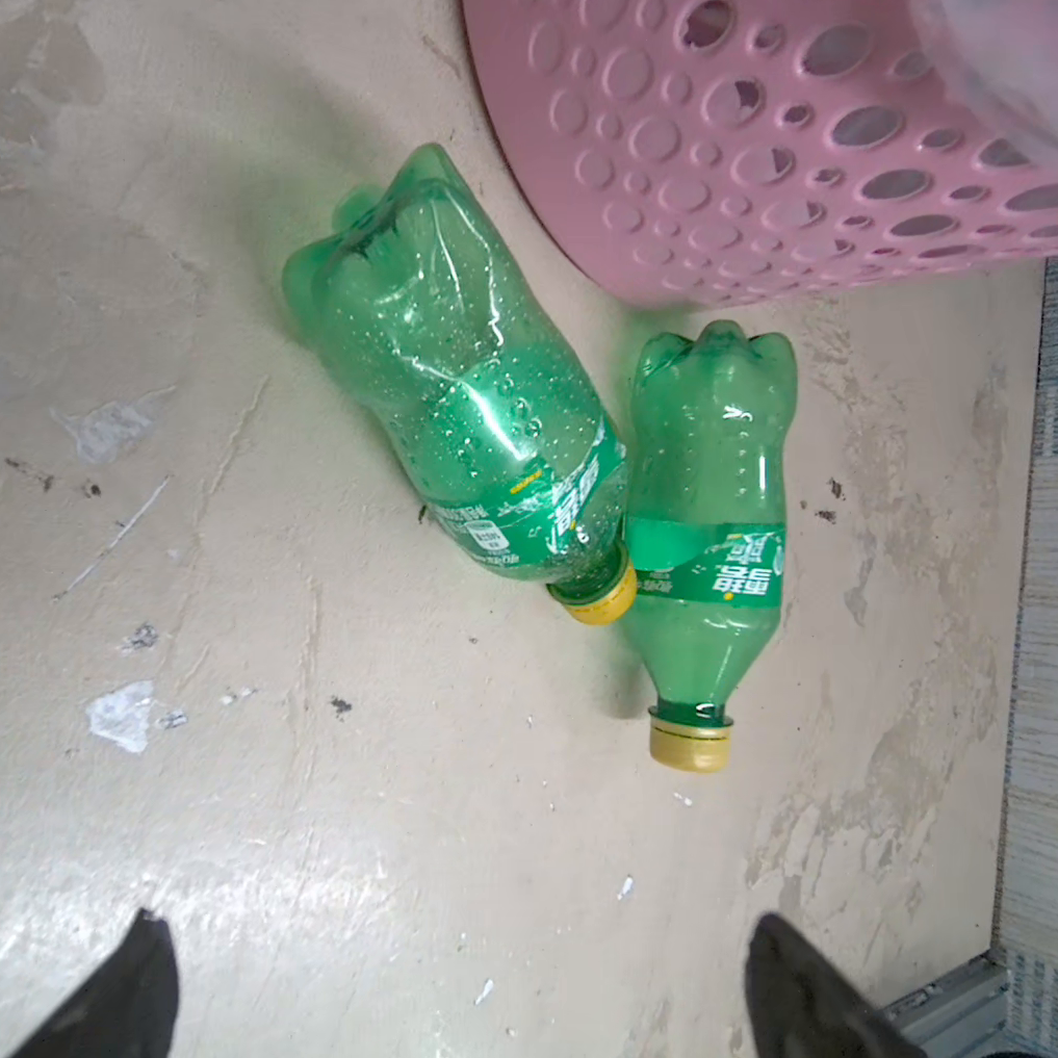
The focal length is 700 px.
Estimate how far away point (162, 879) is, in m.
0.19
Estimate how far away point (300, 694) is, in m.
0.22
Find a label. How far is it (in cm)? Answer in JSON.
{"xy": [511, 532], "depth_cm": 20.7}
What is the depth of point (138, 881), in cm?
18.9
